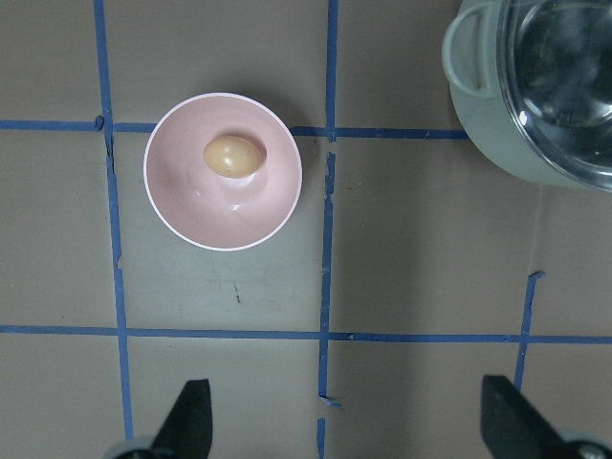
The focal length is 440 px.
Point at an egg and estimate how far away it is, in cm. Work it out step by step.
Location: (231, 156)
Opposite edges: (203, 152), (262, 161)
Size in pixels = sqrt((262 - 203)^2 + (161 - 152)^2) = 60 px
Real size ≈ 6.1 cm
Distance from the camera = focal length * real size / size in pixels = 440 * 6.1 / 60 = 44.7 cm
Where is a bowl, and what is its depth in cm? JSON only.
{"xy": [186, 205], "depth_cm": 46.7}
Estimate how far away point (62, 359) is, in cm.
53.3
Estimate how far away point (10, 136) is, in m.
0.476
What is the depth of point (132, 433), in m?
0.557
